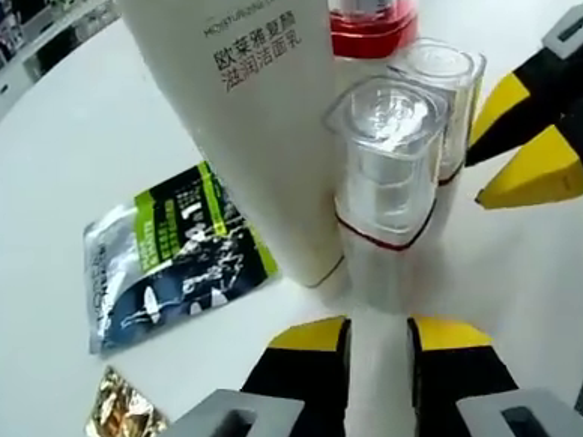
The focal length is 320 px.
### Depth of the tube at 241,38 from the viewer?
5.8 cm.

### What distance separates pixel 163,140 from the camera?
29.0 cm.

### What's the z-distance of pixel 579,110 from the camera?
7.3 cm.

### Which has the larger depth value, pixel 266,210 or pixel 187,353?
Pixel 187,353.

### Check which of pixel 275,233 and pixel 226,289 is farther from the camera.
Pixel 226,289.

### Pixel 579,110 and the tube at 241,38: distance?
11.3 cm.

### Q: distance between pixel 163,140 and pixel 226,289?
17.6 cm.

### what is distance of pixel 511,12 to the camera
33.6 cm.

